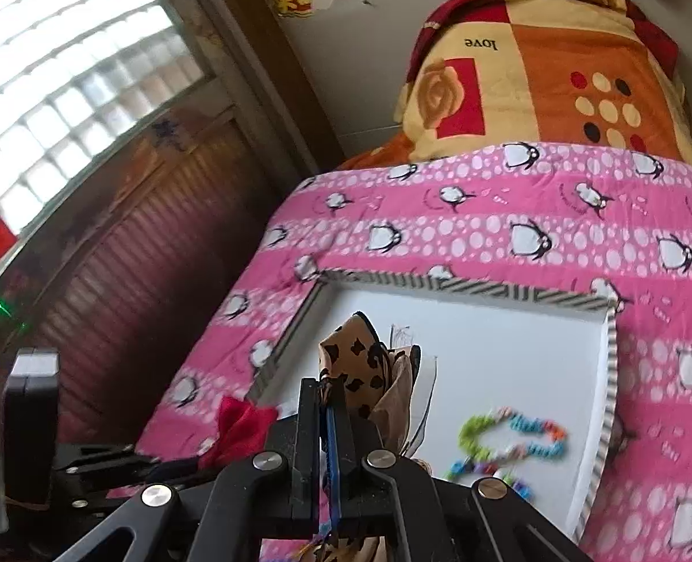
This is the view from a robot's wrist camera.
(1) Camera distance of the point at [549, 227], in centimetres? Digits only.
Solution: 36.7
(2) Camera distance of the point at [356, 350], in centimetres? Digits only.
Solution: 12.7
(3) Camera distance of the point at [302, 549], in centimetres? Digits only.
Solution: 23.9
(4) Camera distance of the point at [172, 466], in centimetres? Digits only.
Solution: 18.6
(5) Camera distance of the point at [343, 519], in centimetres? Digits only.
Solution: 6.3
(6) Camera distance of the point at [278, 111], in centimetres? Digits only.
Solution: 74.5
